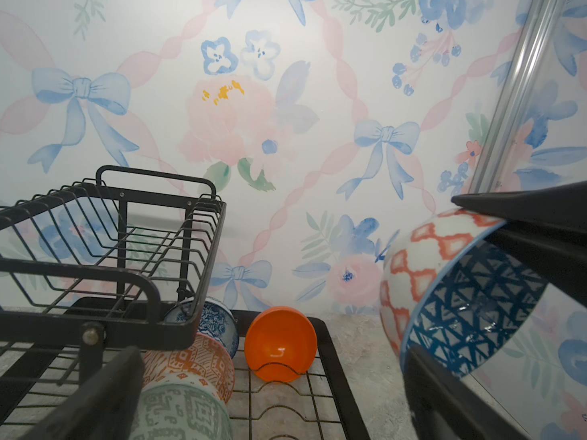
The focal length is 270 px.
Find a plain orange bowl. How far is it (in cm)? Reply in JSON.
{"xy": [280, 344], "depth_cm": 43.6}
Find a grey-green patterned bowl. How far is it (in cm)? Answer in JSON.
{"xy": [181, 413], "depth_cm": 30.9}
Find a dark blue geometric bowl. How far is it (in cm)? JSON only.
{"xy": [465, 305], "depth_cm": 19.6}
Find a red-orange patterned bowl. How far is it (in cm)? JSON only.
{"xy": [194, 363], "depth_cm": 31.8}
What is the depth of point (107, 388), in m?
0.074
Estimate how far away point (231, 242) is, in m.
0.555
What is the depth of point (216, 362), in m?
0.328
